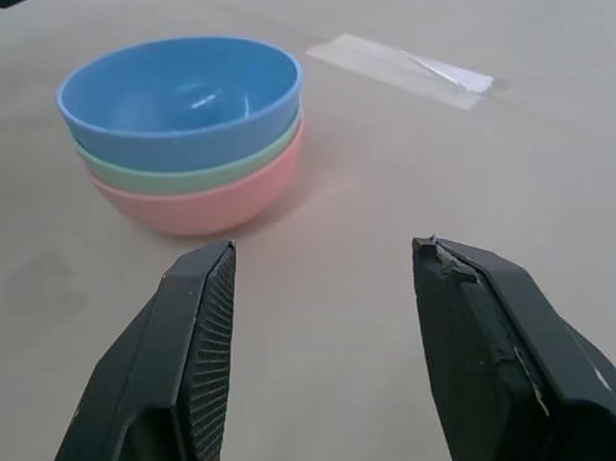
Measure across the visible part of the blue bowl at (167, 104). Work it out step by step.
Physical span ≈ 12.4 cm
Edge pixels: (58, 104), (298, 104)
Span in pixels = 298 - 58 = 240 px
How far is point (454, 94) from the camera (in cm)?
39.8
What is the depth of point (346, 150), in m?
0.354
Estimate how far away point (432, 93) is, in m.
0.402
